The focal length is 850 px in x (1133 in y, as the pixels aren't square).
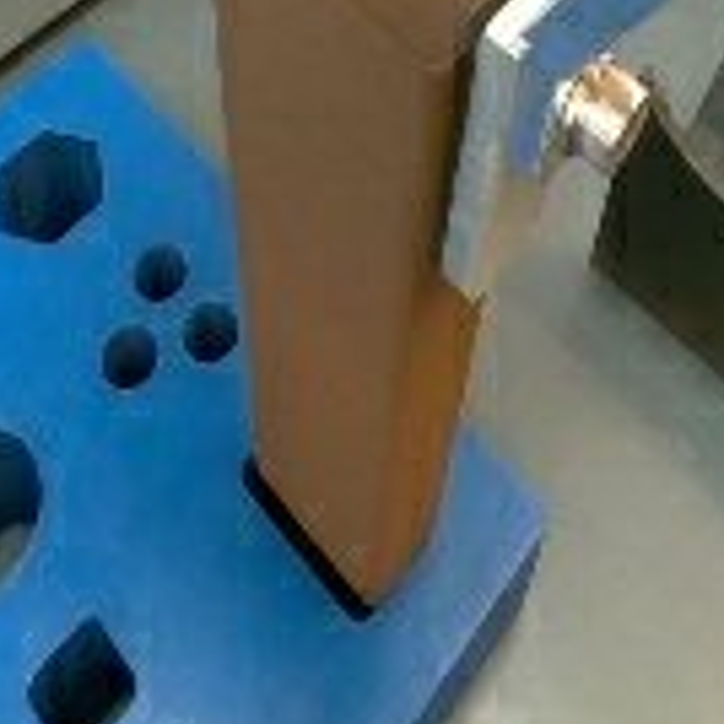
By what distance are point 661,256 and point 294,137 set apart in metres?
0.21

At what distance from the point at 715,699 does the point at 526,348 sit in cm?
11.0

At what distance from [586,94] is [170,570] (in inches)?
6.43

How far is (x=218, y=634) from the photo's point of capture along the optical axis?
0.23 metres

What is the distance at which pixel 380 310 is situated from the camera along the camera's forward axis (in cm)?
15.0

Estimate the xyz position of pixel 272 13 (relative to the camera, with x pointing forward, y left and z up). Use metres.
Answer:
(0.130, 0.014, 0.041)

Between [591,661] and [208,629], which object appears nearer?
[208,629]

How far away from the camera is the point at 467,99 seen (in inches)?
4.70

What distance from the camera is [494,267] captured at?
138 mm

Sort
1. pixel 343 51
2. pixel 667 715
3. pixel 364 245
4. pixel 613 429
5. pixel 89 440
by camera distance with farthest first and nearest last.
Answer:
pixel 613 429 → pixel 667 715 → pixel 89 440 → pixel 364 245 → pixel 343 51

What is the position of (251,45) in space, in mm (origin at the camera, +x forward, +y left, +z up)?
(139, 19, 40)

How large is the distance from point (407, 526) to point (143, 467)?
0.08m

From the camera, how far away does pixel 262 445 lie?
0.23m

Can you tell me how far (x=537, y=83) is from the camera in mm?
112

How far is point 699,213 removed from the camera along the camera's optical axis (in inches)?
11.61

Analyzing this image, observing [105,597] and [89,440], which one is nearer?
[105,597]

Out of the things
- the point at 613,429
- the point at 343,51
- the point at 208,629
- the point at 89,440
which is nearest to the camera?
the point at 343,51

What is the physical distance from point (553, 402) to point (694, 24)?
0.18 m

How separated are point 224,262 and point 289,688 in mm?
110

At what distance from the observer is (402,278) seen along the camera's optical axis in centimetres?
14.0

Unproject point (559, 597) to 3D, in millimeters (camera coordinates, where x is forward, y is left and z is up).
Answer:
(287, -65, -58)

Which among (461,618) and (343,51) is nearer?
(343,51)

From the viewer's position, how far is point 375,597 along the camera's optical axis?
0.23 meters
